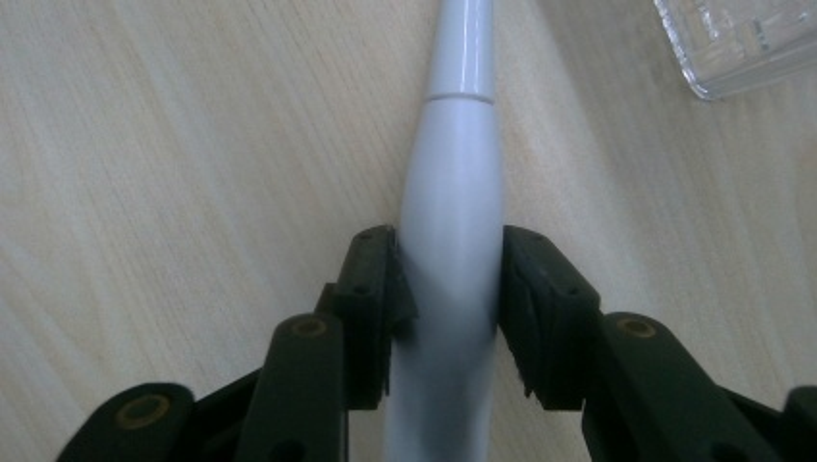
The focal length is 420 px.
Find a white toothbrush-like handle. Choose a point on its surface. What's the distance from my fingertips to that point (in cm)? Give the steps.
Where the fingertips would meet: pixel (440, 263), depth: about 11.2 cm
White toothbrush-like handle: pixel (453, 193), depth: about 8.3 cm
Forward = object depth - fingertip depth = 8.3 - 11.2 = -2.9 cm
Right of the fingertips: about 0.0 cm
Down from the fingertips: about -1.6 cm
Total distance = sqrt(forward^2 + right^2 + down^2) = sqrt((-2.9)^2 + 0.0^2 + (-1.6)^2) = 3.3 cm
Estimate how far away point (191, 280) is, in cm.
11.1
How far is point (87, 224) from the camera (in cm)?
11.0
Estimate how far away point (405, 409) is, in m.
0.089
